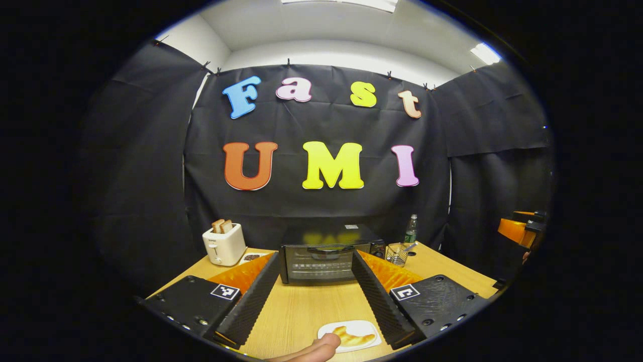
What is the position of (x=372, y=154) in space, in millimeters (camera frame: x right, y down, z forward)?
(301, -190, 852)

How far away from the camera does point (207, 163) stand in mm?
702

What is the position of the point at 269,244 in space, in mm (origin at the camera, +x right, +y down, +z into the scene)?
(-268, 360, 769)

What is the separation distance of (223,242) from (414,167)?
103.4cm

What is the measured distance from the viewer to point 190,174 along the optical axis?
2.171 ft

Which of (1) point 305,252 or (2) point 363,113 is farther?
(2) point 363,113

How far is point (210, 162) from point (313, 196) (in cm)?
59.9

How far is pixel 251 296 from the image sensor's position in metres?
0.066

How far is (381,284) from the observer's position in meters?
0.077

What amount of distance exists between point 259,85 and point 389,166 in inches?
38.70

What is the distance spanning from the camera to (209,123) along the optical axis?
69.3 cm

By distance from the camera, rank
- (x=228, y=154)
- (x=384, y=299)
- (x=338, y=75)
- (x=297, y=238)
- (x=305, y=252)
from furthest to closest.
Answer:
(x=338, y=75), (x=228, y=154), (x=297, y=238), (x=305, y=252), (x=384, y=299)

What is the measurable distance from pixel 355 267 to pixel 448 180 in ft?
3.678

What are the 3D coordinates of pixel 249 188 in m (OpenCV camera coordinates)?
(-0.358, 0.026, 0.771)

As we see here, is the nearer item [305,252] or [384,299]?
[384,299]

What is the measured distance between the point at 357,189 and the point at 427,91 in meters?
1.098

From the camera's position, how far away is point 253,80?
0.771 m

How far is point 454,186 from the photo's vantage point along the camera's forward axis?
0.800 m

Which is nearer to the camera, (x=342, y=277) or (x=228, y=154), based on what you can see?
(x=342, y=277)

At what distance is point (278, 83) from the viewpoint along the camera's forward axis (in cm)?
81.2

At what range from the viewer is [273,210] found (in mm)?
779

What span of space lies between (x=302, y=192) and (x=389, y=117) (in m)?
0.723

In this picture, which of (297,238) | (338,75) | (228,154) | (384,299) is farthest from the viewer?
(338,75)
